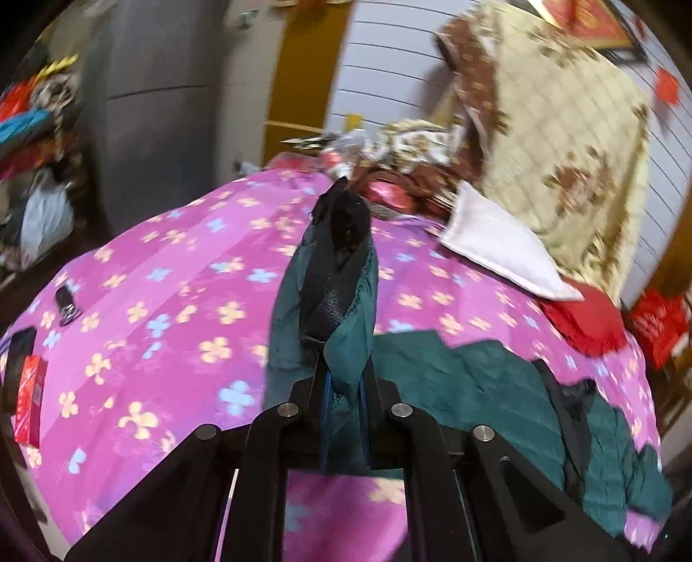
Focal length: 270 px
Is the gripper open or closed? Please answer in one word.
Closed

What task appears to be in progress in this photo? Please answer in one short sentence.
A garment on a bed appears to be being handled, possibly to fold or arrange it.

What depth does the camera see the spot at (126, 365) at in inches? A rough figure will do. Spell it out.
Nine inches

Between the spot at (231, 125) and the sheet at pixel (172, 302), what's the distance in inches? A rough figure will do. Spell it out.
Fifty-three inches

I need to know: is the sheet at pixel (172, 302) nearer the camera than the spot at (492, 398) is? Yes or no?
No

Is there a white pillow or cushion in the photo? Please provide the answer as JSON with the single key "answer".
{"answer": "yes"}

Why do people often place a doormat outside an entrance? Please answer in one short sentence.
A doormat allows people to wipe dirt and moisture from their shoes before going inside.

